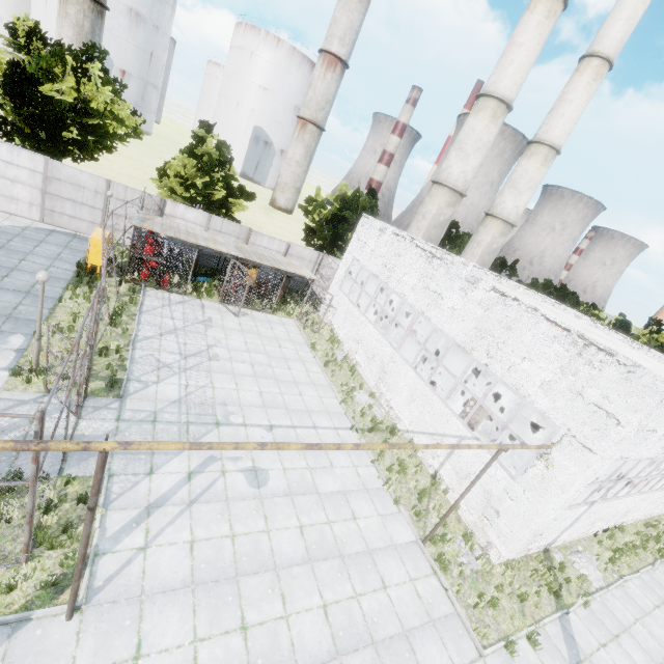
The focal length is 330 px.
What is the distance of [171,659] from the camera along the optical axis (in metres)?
6.28

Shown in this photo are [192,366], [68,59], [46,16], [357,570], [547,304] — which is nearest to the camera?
[357,570]

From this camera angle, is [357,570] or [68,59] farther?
[68,59]

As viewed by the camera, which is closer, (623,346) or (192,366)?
(192,366)

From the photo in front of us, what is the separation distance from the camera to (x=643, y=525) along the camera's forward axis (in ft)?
59.3

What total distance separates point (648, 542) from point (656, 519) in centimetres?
317

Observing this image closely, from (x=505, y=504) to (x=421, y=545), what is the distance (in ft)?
10.9

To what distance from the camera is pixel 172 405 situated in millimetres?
11672

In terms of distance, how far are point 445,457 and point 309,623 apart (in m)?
8.24

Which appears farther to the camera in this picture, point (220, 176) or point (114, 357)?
point (220, 176)

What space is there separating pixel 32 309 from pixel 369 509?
14745mm

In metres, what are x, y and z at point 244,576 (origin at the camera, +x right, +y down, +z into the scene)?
(-2.11, 5.88, 7.98)

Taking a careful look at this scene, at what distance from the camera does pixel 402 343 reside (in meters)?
17.3

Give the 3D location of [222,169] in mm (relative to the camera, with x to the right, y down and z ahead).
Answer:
(-7701, -11424, 23359)

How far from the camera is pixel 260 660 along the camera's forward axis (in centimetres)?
679

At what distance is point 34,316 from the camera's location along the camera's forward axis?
41.4 ft

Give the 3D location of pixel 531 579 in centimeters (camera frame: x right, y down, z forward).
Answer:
(697, 864, 1159)

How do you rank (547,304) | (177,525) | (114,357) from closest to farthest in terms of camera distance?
(177,525) < (114,357) < (547,304)

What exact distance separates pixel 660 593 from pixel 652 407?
11361 mm

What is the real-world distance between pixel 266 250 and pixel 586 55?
28079 mm

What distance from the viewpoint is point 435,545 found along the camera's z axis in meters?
11.0

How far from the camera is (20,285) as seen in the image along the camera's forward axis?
13797 mm

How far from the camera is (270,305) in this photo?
872 inches
